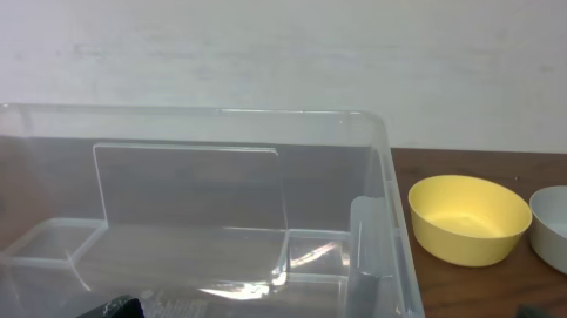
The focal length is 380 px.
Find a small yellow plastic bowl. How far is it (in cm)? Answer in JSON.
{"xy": [470, 214], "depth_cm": 44.3}
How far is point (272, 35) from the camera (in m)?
0.513
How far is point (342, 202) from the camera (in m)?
0.386
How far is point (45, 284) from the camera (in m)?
0.342
